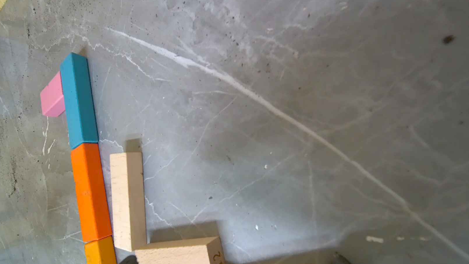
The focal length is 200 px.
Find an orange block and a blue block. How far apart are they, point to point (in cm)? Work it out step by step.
Orange block: at (94, 221), depth ≈ 19.0 cm
Blue block: at (75, 76), depth ≈ 20.3 cm
Gap across the image ≈ 13.8 cm
Depth gap = 20.3 − 19.0 = 1.3 cm
Distance = √(gap across the image² + depth gap²) = √(13.8² + 1.3²) = 13.9 cm
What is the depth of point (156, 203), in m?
0.17
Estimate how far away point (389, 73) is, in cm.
8.8
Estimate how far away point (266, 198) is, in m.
0.12
